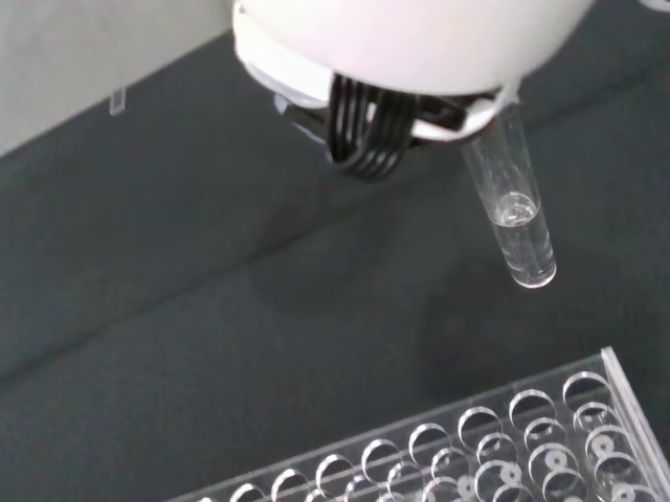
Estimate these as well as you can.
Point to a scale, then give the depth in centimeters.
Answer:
not in the image
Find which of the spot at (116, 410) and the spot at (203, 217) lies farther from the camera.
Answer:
spot at (203, 217)
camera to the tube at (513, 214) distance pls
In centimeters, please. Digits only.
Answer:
29.1
